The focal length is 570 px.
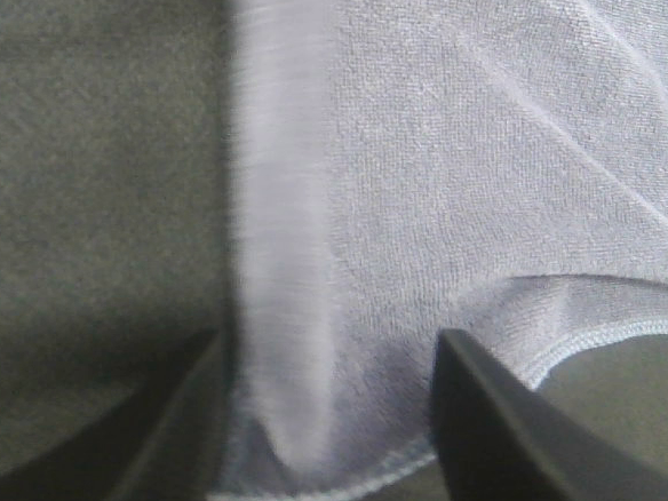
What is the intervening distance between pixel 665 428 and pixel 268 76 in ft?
0.633

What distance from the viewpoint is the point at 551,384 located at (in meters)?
0.191

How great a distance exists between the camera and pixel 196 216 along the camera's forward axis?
135mm

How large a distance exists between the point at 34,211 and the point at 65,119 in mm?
20

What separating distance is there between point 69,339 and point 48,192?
31 millimetres

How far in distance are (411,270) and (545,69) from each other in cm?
8.3

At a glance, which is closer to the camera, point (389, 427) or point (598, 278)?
point (389, 427)

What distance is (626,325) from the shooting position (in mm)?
207

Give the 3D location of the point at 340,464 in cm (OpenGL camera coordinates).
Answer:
(0.2, -5.5, -15.1)

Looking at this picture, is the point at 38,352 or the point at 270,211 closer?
the point at 38,352

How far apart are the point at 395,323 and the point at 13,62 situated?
0.110 m

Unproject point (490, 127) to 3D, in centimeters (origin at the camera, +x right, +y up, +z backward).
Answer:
(4.8, 3.8, -17.5)

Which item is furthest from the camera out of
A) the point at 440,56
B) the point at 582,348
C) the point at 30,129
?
the point at 582,348

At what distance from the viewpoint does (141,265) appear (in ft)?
0.426

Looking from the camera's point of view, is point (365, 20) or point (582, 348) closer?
point (365, 20)

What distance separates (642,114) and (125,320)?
188mm

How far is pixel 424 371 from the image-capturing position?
164 mm

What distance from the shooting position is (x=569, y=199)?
0.191 metres

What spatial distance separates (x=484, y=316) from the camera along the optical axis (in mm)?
175

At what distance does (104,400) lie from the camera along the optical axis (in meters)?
0.128

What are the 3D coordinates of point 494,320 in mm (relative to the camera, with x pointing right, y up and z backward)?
(49, -21, -177)

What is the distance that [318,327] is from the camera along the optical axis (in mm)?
148

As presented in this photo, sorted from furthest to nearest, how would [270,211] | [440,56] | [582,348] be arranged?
[582,348] → [440,56] → [270,211]
